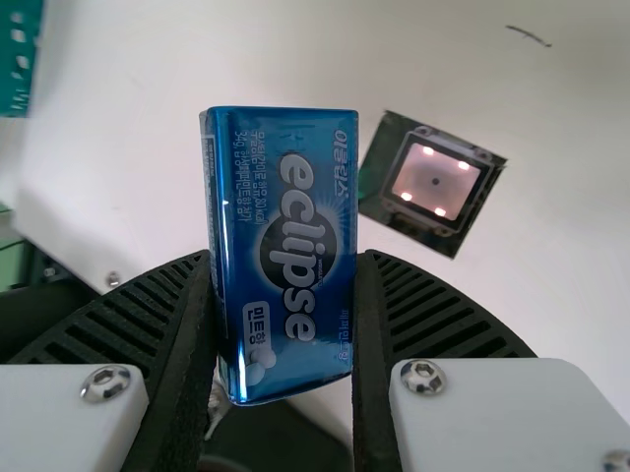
**Question:** Report the point-to-point distance between the spot at pixel (303, 407) and the spot at pixel (47, 131). (in centimetres) Format: JSON
**Answer:** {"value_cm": 33.7}

**Question:** Under 16 cm from the camera, the spot at pixel (521, 305)? Format: JSON
**Answer:** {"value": false}

**Question:** Would the spot at pixel (383, 391) be more than 10 cm from the camera in this shot? Format: JSON
**Answer:** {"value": false}

**Question:** The spot at pixel (591, 83) is it farther from camera than the spot at pixel (291, 277)? Format: JSON
**Answer:** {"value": true}

